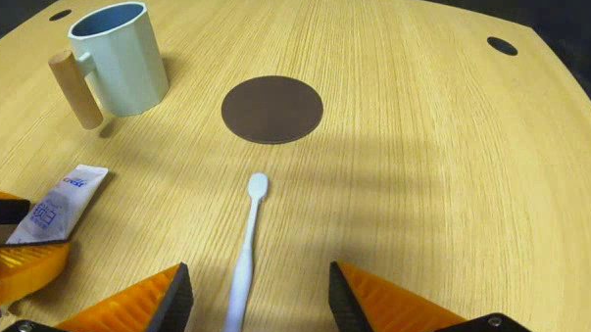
Need depth of pixel (208, 204) from the camera. In inches, please. -> About 8.3 inches.
What depth does the camera see the toothbrush at (237, 282) at in inches? -> About 6.8 inches.
Given pixel (167, 97) and pixel (73, 75), return the one farther from the camera. -> Pixel (167, 97).
